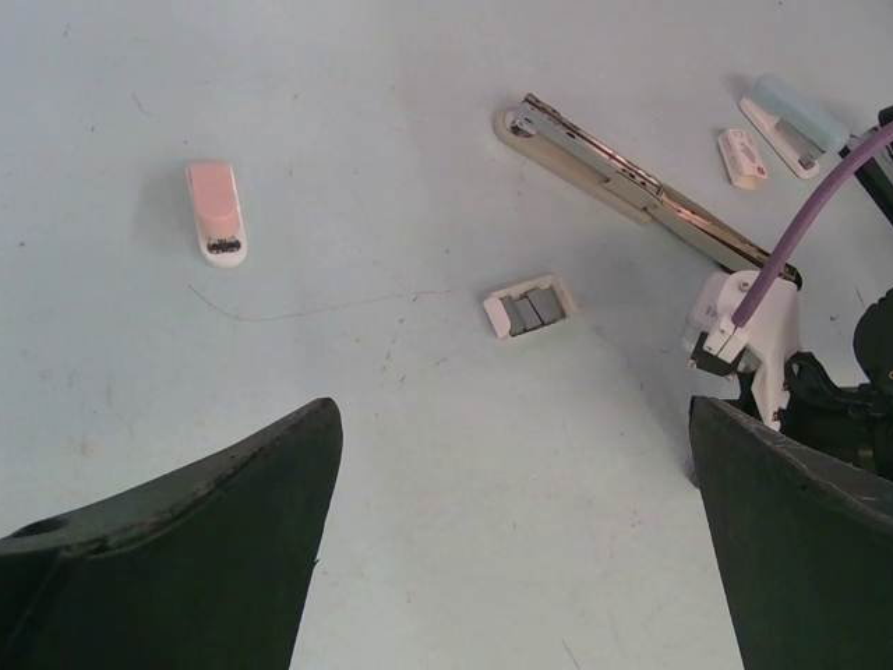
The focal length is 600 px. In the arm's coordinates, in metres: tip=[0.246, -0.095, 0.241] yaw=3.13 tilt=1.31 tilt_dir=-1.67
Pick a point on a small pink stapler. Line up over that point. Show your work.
Small pink stapler: at (211, 173)
Where the gripper would land: (396, 519)
Offset right in the image ~ -0.131 m
Offset up in the image ~ 0.193 m
Image right, in the arm's axes = (cos(yaw), sin(yaw)) = (cos(3.13), sin(3.13)) = (-1.000, 0.012)
Image up, in the arm's axes = (-sin(yaw), cos(yaw)) = (-0.012, -1.000)
Move = offset right * image right + offset up * image up = -0.131 * (-1.000, 0.012) + 0.193 * (-0.012, -1.000) = (0.129, -0.195) m
New position = tip + move = (0.246, -0.095) + (0.129, -0.195) = (0.375, -0.290) m
Distance to move = sqrt(0.129**2 + (-0.195)**2) = 0.234 m
Lined up before the move (within 0.02 m)? 0.234 >= 0.02, so no
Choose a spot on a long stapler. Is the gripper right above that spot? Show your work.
Long stapler: at (532, 126)
Where the gripper would land: (396, 519)
Offset right in the image ~ 0.081 m
Offset up in the image ~ 0.303 m
Image right, in the arm's axes = (cos(yaw), sin(yaw)) = (cos(3.13), sin(3.13)) = (-1.000, 0.012)
Image up, in the arm's axes = (-sin(yaw), cos(yaw)) = (-0.012, -1.000)
Move = offset right * image right + offset up * image up = 0.081 * (-1.000, 0.012) + 0.303 * (-0.012, -1.000) = (-0.085, -0.302) m
New position = tip + move = (0.246, -0.095) + (-0.085, -0.302) = (0.161, -0.397) m
Distance to move = sqrt((-0.085)**2 + (-0.302)**2) = 0.314 m
Lined up (within 0.02 m)? 0.314 >= 0.02, so no
